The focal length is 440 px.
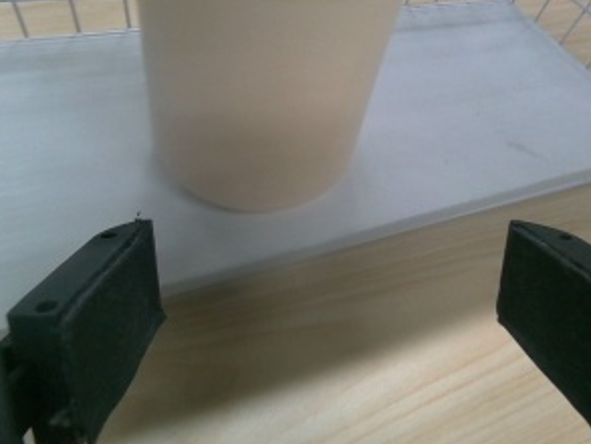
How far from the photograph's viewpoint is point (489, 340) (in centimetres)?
17.8

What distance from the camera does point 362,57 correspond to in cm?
13.4

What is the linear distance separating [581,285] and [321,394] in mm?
102

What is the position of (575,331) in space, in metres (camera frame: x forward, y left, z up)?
(0.078, -0.049, -0.019)

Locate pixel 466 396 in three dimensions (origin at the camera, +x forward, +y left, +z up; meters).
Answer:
(0.163, -0.063, -0.064)

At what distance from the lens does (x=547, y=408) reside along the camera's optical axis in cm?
16.6

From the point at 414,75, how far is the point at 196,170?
0.14m

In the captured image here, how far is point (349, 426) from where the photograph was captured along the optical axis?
151mm

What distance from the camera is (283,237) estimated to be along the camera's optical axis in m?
0.17

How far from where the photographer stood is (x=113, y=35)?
0.23 metres

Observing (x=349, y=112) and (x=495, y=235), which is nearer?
(x=349, y=112)

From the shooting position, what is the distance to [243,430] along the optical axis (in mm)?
144

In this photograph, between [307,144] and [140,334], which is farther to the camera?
[307,144]

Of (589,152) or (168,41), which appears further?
(589,152)

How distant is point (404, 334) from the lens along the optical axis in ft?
0.57

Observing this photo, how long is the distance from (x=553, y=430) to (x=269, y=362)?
0.11m

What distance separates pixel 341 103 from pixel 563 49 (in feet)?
0.74

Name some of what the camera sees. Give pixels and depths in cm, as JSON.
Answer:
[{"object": "mug", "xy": [265, 85], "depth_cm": 12.7}]
